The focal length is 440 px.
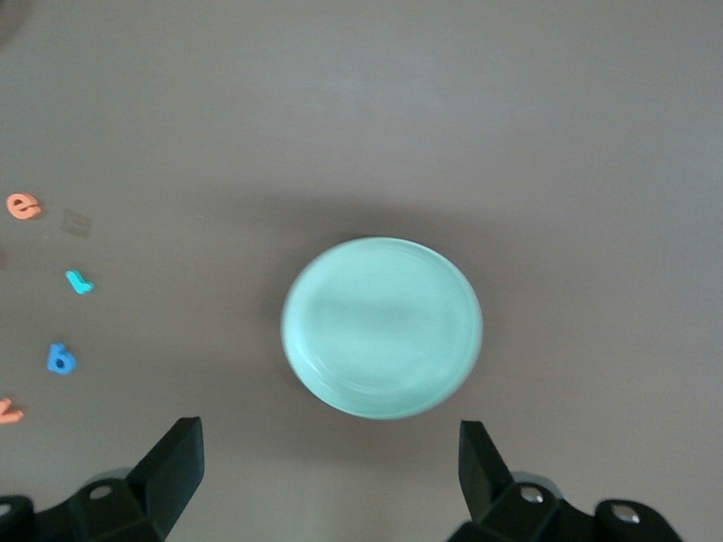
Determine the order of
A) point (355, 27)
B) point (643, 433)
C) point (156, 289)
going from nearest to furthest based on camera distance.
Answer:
point (355, 27) → point (156, 289) → point (643, 433)

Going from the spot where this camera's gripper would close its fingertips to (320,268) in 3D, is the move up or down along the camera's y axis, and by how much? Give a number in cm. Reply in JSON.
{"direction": "up", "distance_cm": 6.4}

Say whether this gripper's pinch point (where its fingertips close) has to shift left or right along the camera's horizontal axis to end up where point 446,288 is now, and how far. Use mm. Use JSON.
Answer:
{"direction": "right", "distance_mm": 94}

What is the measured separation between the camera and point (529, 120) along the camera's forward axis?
406 mm

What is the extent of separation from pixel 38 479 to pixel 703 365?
0.79 metres

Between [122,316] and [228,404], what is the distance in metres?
0.15

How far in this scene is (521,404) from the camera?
1.603ft

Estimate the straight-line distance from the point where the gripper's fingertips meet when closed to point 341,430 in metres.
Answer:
0.36

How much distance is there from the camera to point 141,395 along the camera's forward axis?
0.50 metres

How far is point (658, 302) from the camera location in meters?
0.45

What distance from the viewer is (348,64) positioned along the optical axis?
0.40 meters

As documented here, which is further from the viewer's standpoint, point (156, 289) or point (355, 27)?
point (156, 289)

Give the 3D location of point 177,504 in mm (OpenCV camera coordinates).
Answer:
(-56, 69, 129)

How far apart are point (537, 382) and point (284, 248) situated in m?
0.31

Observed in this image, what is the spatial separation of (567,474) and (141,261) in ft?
1.76

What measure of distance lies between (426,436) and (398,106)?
35.9cm

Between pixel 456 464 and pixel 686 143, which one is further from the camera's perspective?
pixel 456 464

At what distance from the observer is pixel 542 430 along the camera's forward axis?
0.50 m

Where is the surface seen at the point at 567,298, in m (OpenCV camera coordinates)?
(0.211, 0.027, 0.453)

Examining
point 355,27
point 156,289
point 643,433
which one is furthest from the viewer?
point 643,433

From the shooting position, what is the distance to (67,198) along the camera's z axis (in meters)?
0.43

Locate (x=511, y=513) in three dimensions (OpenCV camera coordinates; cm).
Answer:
(3.3, 5.5, 9.8)

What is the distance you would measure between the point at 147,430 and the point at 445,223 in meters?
0.42

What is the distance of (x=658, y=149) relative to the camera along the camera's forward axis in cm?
41.0

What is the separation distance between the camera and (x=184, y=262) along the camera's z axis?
1.479 feet

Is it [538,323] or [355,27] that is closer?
[355,27]

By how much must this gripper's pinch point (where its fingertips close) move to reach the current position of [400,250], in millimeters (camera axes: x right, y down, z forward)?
(46, -82, 267)
